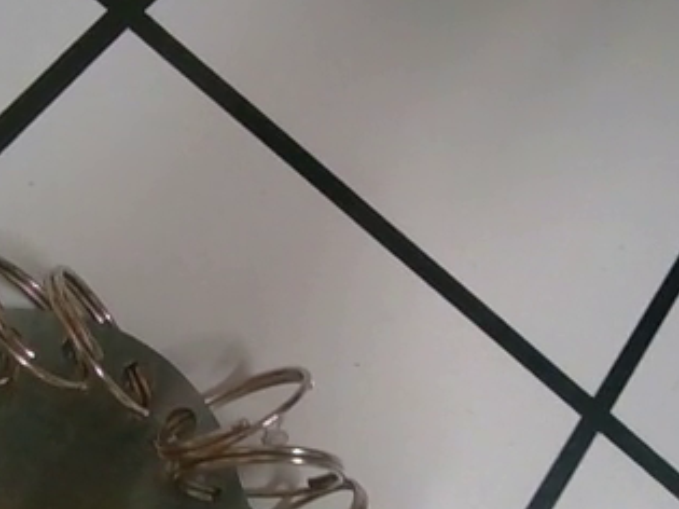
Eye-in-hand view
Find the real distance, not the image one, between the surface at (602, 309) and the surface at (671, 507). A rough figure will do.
4 centimeters
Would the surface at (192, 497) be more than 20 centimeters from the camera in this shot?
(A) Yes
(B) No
B
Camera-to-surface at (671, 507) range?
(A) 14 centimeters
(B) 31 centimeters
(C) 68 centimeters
A
